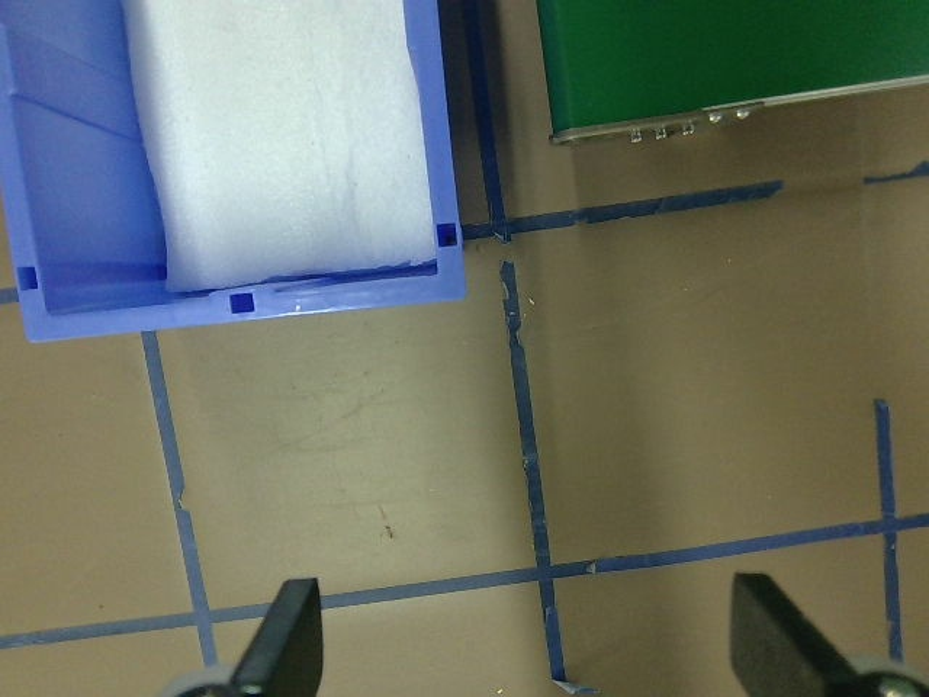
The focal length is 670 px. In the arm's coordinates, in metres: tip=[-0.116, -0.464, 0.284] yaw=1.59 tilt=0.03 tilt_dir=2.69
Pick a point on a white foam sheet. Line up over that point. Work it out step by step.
White foam sheet: at (282, 119)
Where the gripper would land: (484, 400)
Offset right in the picture ~ -0.117 m
Offset up in the picture ~ 0.176 m
Picture right, in the arm's axes = (cos(yaw), sin(yaw)) = (cos(1.59), sin(1.59)) = (-0.019, 1.000)
Picture up, in the arm's axes = (-sin(yaw), cos(yaw)) = (-1.000, -0.019)
Move = offset right * picture right + offset up * picture up = -0.117 * (-0.019, 1.000) + 0.176 * (-1.000, -0.019) = (-0.174, -0.120) m
Goal = tip + move = (-0.116, -0.464) + (-0.174, -0.120) = (-0.290, -0.584) m
Distance to move = sqrt((-0.174)**2 + (-0.120)**2) = 0.211 m
Already lined up (within 0.02 m)? 0.211 >= 0.02, so no
